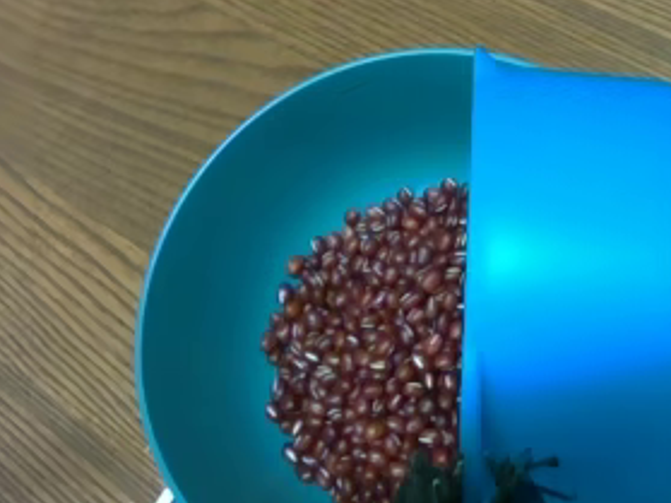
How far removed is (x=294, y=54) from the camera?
0.396 meters

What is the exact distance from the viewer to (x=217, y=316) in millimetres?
281

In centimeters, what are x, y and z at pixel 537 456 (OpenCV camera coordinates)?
(2.3, 2.4, 8.9)

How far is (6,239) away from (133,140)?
0.075 m

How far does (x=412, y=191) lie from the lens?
0.301m

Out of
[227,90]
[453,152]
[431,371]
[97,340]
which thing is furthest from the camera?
[227,90]

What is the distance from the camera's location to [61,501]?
0.357 metres

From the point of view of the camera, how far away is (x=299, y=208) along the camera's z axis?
29.8 cm

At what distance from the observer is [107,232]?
1.294 ft

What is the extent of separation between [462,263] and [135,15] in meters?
0.253

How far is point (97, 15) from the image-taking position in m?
0.442

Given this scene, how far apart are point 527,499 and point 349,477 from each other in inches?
7.61

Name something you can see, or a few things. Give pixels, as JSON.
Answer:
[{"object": "small blue scoop", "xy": [616, 323]}]

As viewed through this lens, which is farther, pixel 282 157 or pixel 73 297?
pixel 73 297

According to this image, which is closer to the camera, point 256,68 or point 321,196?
point 321,196

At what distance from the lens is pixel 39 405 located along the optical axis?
14.74 inches

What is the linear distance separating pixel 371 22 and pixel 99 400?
215 millimetres

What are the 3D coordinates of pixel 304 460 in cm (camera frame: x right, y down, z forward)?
(-0.9, 7.1, 27.5)
